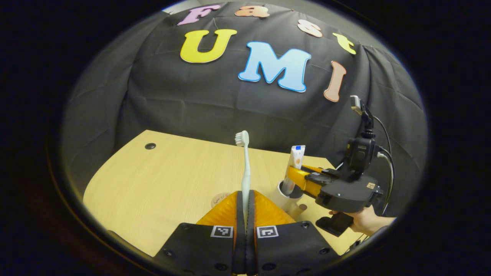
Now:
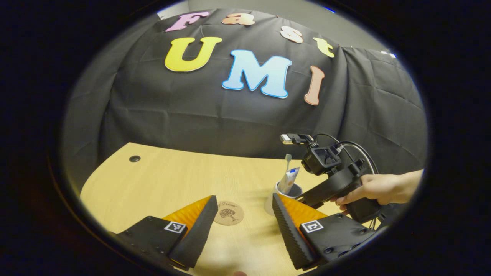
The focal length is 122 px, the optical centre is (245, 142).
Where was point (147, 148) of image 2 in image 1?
[163, 135]
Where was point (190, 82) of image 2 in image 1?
[206, 73]
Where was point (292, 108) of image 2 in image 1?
[310, 103]
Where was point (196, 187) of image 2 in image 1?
[206, 176]
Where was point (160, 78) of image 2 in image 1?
[177, 69]
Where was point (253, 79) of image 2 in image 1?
[270, 71]
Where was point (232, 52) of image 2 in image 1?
[248, 44]
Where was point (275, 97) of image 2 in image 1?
[293, 91]
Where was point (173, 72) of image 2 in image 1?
[189, 63]
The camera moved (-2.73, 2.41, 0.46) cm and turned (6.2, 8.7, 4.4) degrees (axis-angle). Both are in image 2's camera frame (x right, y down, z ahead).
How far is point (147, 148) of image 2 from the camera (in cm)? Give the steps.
In image 1: (163, 135)
Lens distortion: too large to triangulate
Depth: about 49.2 cm
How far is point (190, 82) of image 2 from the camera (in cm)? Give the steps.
In image 1: (206, 73)
Lens distortion: too large to triangulate
Depth: about 58.0 cm
